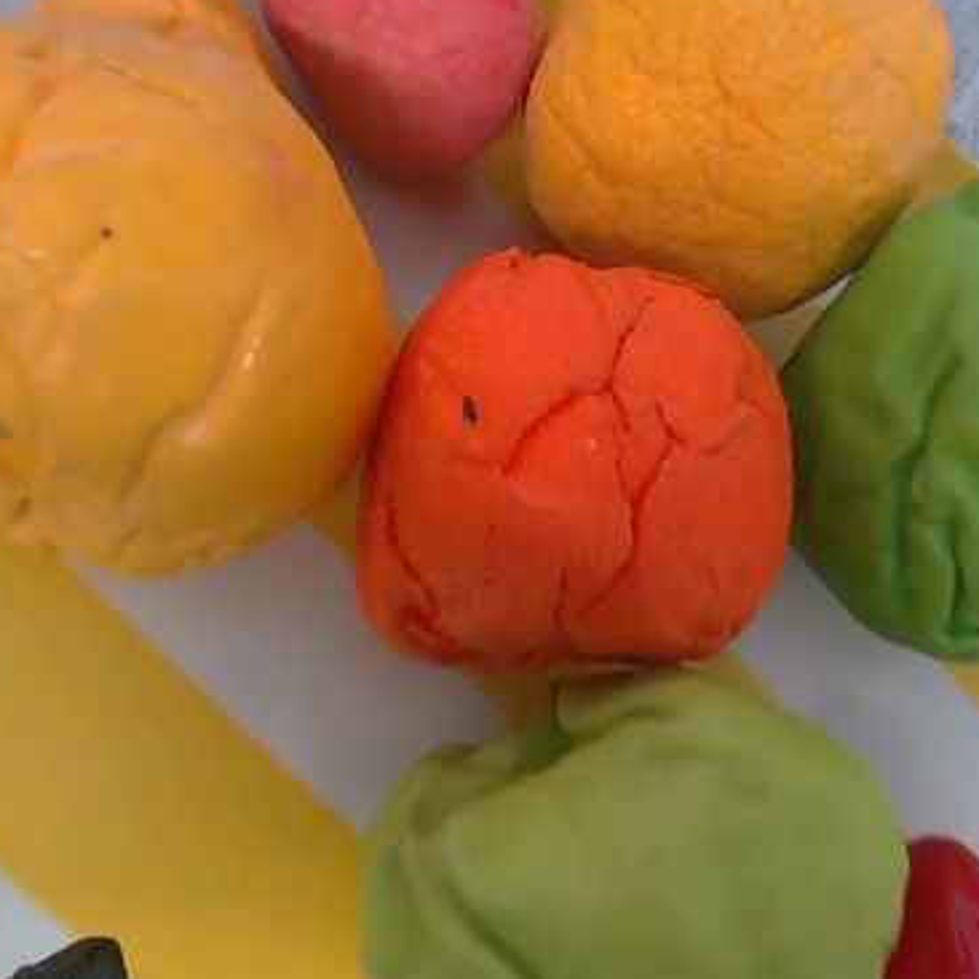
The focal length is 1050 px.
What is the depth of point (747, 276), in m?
0.152
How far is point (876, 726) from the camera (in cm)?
18.9
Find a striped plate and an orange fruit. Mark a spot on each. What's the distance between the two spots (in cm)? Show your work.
Striped plate: at (20, 755), depth ≈ 14.1 cm
Orange fruit: at (734, 127), depth ≈ 13.5 cm
Gap across the image ≈ 12.7 cm
Depth gap = 14.1 − 13.5 = 0.6 cm
Distance = √(gap across the image² + depth gap²) = √(12.7² + 0.6²) = 12.7 cm
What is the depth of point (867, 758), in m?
0.188
